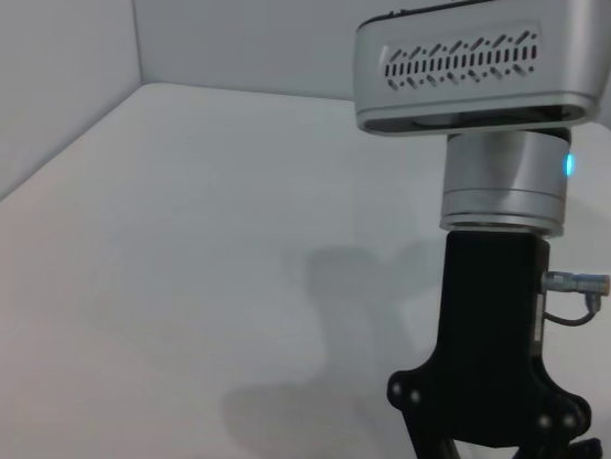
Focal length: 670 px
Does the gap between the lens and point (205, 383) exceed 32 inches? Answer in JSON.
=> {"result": false}
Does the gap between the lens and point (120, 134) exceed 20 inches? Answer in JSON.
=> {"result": true}
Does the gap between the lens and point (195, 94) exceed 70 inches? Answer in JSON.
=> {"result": false}
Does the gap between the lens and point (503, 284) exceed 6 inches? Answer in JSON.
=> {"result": true}
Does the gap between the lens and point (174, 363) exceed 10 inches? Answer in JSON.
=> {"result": true}
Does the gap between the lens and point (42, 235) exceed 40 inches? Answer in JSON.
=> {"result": false}
